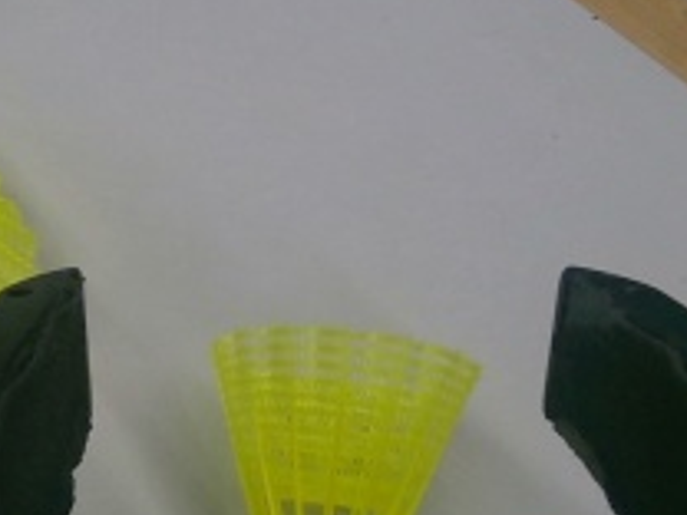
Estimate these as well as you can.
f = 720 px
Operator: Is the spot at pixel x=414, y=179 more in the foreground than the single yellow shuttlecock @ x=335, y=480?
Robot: no
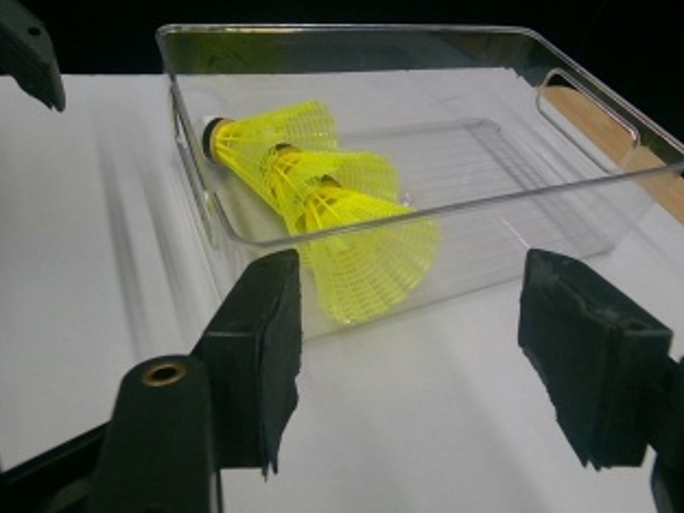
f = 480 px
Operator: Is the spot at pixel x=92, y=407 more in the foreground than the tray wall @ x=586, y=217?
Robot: yes
